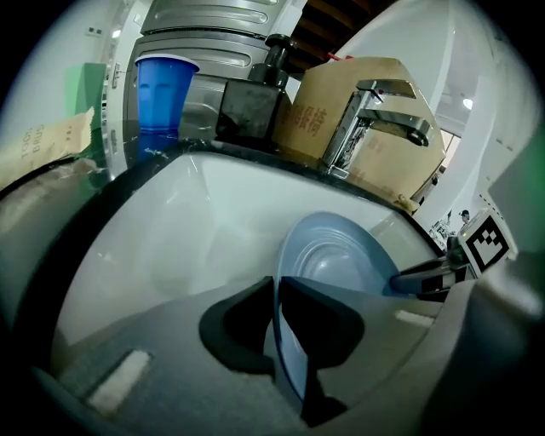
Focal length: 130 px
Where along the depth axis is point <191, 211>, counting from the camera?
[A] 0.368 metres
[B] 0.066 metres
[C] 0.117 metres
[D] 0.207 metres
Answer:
C
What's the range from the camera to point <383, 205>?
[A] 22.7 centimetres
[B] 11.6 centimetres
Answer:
A
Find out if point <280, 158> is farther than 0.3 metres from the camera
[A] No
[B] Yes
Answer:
A
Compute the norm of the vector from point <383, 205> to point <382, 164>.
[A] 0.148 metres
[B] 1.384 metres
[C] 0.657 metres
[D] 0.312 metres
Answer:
A
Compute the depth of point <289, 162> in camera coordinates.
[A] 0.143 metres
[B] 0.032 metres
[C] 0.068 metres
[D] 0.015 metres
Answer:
A
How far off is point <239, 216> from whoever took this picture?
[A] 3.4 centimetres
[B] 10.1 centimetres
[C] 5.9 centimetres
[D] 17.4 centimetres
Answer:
D
